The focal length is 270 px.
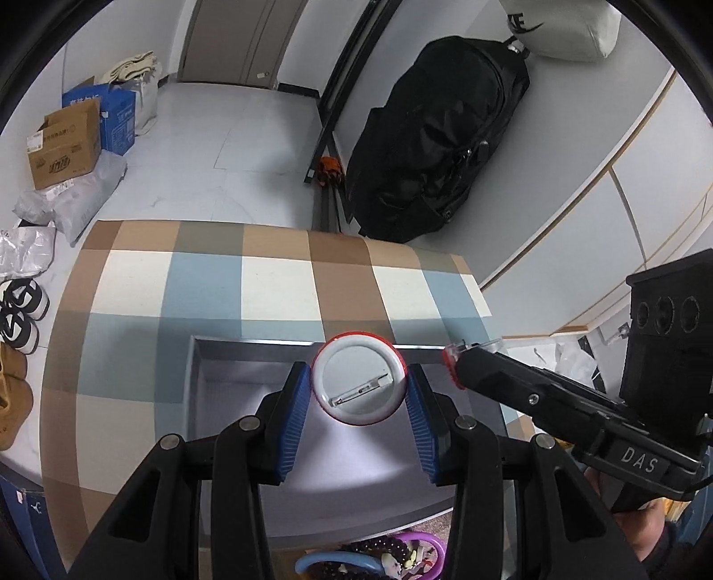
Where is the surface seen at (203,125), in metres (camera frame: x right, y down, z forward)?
(-0.799, -0.939, 1.049)

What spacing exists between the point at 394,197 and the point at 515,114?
0.29 meters

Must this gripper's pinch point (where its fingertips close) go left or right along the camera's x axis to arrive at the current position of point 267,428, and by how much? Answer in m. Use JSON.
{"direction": "left", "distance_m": 0.026}

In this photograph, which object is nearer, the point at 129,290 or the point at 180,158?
the point at 129,290

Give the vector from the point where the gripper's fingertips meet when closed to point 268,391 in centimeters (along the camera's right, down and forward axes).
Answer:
(-5.7, 2.3, 3.8)

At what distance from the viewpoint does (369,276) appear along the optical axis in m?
0.27

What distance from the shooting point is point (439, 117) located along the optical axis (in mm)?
327

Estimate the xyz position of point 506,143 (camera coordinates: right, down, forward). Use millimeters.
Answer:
(266, -282, 369)

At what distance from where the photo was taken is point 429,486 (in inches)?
6.62

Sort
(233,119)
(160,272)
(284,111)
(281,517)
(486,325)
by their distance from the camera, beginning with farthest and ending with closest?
1. (284,111)
2. (233,119)
3. (486,325)
4. (160,272)
5. (281,517)

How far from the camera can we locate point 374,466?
0.544 ft

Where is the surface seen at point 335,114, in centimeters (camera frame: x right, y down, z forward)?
(-7.5, -70.1, 84.2)

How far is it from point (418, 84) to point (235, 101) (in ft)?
5.39

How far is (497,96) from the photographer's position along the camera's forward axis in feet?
0.89

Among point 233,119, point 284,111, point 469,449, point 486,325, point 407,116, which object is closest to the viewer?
point 469,449

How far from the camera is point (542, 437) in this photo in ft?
0.20

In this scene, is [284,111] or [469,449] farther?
[284,111]

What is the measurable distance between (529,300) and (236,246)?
2.089ft

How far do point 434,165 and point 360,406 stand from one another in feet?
1.32

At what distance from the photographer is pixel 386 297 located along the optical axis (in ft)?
0.86

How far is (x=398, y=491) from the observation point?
0.16 metres

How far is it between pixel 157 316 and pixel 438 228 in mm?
447

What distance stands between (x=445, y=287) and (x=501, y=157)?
0.975 ft

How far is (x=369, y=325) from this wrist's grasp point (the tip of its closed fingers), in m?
0.11

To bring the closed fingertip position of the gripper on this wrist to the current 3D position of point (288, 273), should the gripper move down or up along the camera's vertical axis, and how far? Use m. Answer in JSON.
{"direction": "up", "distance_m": 0.062}

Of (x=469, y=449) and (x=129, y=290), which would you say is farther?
(x=129, y=290)

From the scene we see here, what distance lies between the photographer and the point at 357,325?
0.23m
